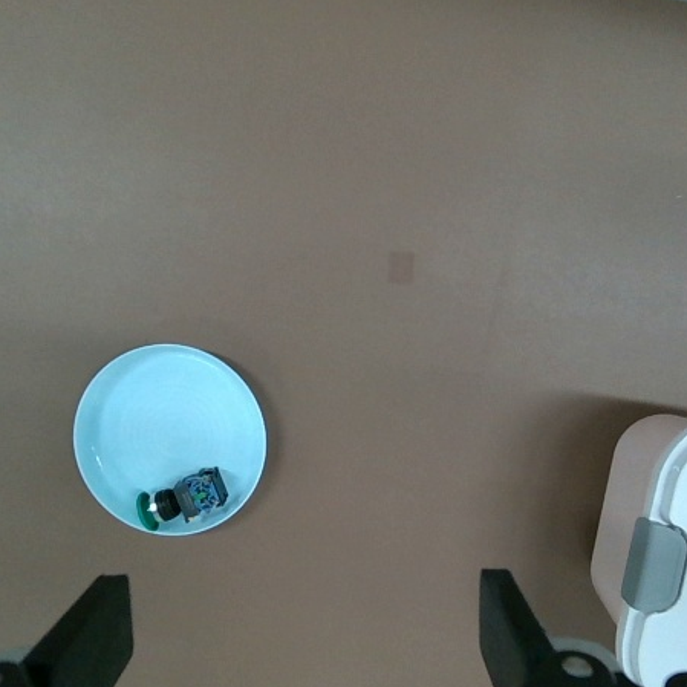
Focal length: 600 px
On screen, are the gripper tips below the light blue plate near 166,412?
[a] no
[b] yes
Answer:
[b]
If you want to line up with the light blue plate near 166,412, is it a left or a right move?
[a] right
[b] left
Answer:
[b]
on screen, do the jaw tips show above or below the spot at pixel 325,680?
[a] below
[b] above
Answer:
[b]
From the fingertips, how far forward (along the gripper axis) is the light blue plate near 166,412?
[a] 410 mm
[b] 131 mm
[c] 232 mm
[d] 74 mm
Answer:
[a]
